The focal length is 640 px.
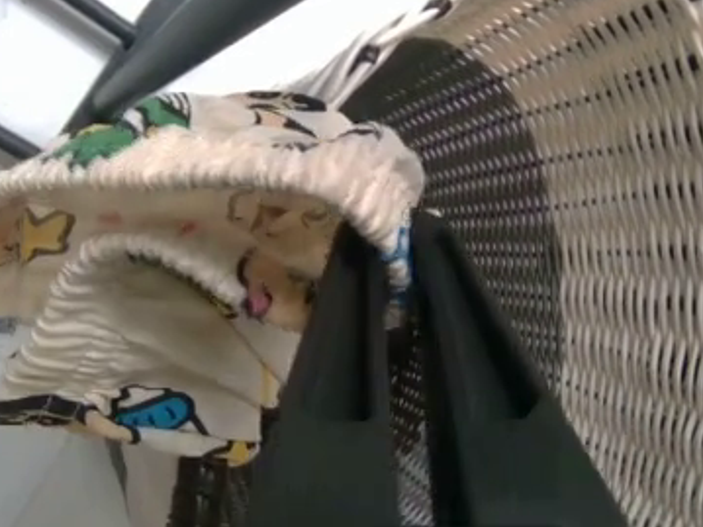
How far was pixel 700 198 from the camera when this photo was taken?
403mm

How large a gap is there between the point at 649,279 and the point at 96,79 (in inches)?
20.69

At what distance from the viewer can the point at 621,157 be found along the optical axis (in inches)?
17.72

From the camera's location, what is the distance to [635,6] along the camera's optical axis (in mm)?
376

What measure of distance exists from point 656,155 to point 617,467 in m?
0.225

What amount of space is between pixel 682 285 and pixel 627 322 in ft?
0.173

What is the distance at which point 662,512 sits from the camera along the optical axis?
0.430 meters

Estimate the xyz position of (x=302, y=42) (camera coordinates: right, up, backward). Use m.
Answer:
(-0.056, 0.253, -0.716)

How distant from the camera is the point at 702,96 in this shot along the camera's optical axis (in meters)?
0.378

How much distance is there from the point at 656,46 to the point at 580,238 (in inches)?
6.38

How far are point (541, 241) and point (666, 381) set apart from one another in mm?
153

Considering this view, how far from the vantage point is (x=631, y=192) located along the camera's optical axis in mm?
452

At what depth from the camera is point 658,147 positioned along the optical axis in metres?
0.421

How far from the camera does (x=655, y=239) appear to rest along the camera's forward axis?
1.444 ft

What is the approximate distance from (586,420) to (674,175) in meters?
0.199

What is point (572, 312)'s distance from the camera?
1.677 feet

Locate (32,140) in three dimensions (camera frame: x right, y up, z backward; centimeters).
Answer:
(-30.5, 11.8, -59.3)

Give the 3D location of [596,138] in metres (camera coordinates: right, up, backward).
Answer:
(0.178, 0.091, -0.461)
